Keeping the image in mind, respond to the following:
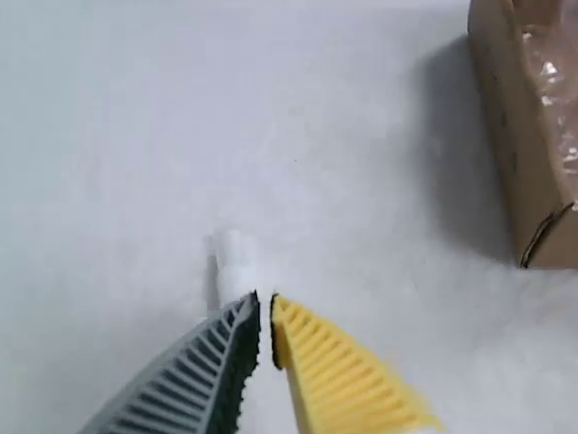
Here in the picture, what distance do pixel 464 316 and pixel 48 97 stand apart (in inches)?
10.28

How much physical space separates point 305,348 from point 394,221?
0.11 metres

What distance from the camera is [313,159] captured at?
23.1 cm

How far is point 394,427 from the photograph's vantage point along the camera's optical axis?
8.3cm

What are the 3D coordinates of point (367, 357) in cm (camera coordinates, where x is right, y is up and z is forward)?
(1.7, -3.1, 10.2)

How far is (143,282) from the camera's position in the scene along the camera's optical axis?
0.21 metres

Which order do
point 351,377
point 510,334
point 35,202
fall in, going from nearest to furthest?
point 351,377, point 510,334, point 35,202

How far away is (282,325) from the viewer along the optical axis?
11.6cm

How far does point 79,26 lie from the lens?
308 millimetres

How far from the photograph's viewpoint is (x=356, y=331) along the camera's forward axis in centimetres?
18.6

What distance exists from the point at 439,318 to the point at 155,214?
0.14 metres

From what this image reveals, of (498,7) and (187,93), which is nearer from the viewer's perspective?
(498,7)

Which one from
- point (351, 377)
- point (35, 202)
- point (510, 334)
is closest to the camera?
point (351, 377)

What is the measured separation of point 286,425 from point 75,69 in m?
0.24

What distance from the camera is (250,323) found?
11.9cm

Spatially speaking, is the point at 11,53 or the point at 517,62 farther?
the point at 11,53

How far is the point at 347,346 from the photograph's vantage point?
107mm

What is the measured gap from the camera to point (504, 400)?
166 millimetres

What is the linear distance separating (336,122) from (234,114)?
0.06 m

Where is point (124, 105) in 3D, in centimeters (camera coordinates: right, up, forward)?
(-9.5, 6.5, 26.7)

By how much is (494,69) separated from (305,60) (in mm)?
103

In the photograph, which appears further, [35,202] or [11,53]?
[11,53]

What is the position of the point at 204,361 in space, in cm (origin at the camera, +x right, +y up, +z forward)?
(-1.8, -3.1, 10.0)
